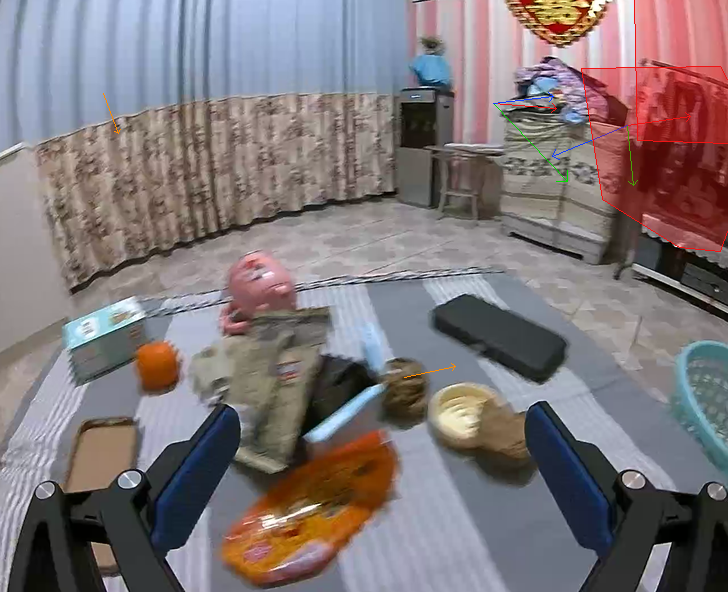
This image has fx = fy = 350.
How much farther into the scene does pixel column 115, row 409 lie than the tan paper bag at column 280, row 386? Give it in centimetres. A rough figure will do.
4
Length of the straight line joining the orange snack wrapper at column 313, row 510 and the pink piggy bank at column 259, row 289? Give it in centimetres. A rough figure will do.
25
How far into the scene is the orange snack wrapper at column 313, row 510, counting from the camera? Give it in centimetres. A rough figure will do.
20
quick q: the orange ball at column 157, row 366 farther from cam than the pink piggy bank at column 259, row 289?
no
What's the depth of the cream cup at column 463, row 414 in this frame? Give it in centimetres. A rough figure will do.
27
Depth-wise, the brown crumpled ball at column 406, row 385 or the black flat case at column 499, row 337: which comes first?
brown crumpled ball
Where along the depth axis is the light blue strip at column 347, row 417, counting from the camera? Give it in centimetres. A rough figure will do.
21
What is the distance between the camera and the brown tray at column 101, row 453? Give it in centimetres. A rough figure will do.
22
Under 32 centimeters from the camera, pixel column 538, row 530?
yes
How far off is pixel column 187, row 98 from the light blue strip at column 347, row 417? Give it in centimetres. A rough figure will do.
236
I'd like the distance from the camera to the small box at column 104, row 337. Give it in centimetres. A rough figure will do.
32
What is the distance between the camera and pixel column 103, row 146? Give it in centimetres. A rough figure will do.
153
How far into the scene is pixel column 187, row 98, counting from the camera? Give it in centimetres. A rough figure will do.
178
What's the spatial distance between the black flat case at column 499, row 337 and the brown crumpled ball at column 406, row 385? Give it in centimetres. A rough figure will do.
14
